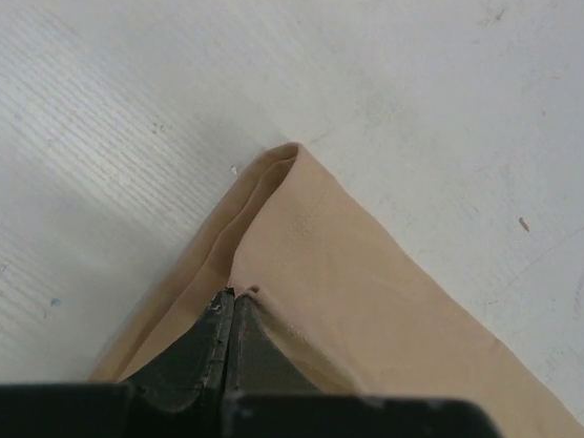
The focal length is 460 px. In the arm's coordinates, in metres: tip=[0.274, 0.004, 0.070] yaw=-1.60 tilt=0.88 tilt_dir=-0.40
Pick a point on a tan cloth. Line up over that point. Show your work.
Tan cloth: pixel (369, 327)
Where the gripper would land: (186, 280)
Offset right in the picture ~ 0.101 m
Offset up in the picture ~ -0.030 m
Picture right, in the arm's axes = (cos(yaw), sin(yaw)) = (cos(-1.60), sin(-1.60)) = (-0.029, -1.000)
Picture up, in the arm's axes = (-sin(yaw), cos(yaw)) = (1.000, -0.029)
Move = offset right * picture right + offset up * picture up = 0.101 * (-0.029, -1.000) + (-0.030) * (1.000, -0.029) = (-0.033, -0.100) m
Target = tip + move = (0.274, 0.004) + (-0.033, -0.100) = (0.241, -0.096) m
Length of the move = sqrt((-0.033)**2 + (-0.100)**2) = 0.105 m
Lined up before moving (within 0.02 m)? 0.105 >= 0.02, so no
